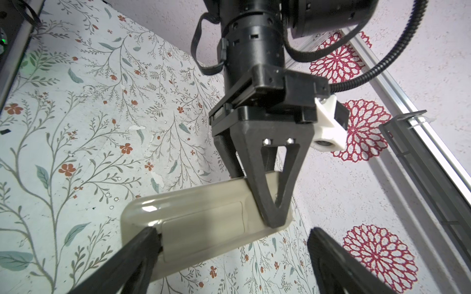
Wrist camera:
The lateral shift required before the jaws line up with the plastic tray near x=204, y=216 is 1.9cm to the left.
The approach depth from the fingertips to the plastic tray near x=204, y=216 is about 1.7cm.
